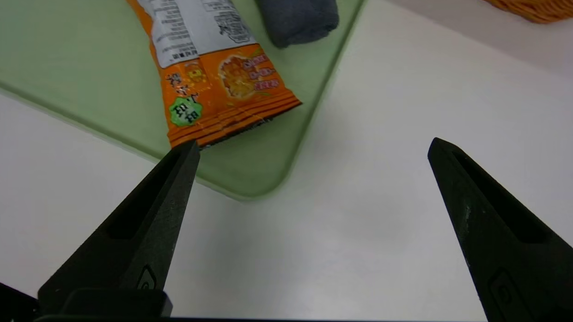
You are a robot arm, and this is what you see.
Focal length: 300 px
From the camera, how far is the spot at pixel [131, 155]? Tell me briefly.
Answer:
Estimated at 25.8 cm.
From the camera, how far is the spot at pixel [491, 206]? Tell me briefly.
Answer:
Estimated at 8.1 cm.
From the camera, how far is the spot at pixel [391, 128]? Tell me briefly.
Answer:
Estimated at 26.8 cm.
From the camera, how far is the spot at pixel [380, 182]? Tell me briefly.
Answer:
Estimated at 26.3 cm.
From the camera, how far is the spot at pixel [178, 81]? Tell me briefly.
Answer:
Estimated at 21.0 cm.
